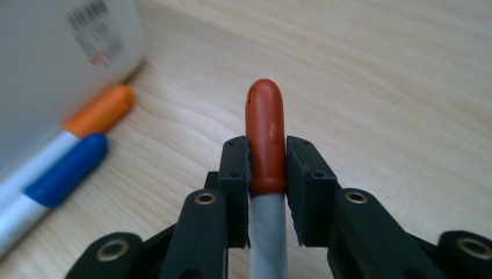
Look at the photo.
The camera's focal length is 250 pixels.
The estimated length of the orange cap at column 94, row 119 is 44mm.
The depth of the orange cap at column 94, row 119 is 157mm.
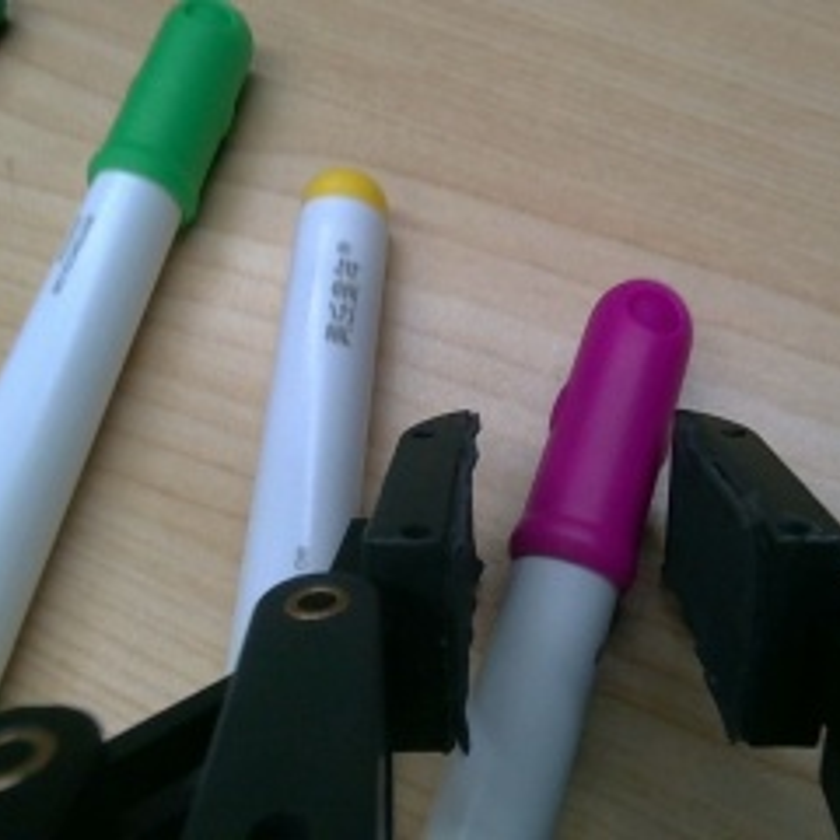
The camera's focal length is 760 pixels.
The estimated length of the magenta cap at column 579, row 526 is 38mm.
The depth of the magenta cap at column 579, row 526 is 102mm.
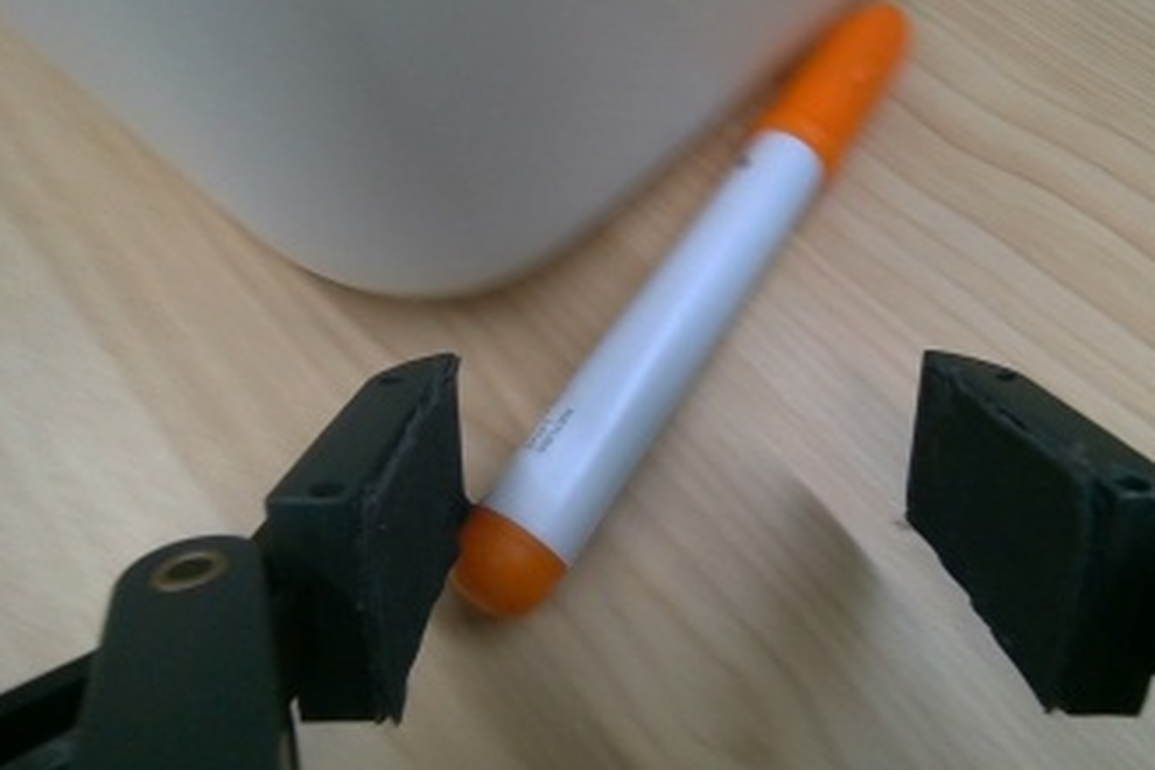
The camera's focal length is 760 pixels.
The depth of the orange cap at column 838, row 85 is 136mm.
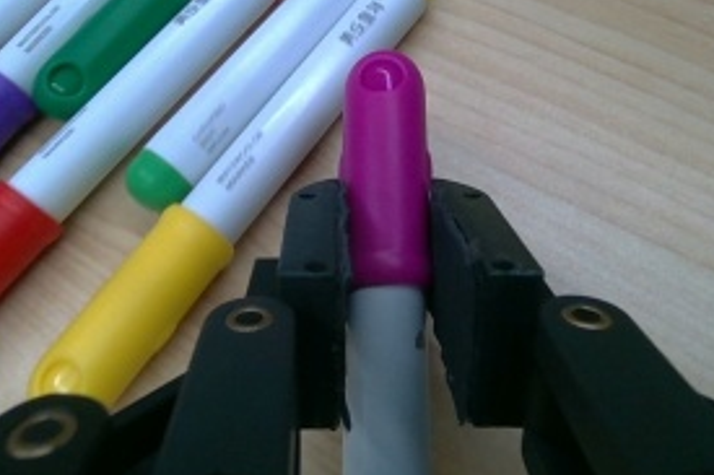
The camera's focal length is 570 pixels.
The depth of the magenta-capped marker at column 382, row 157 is 96mm.
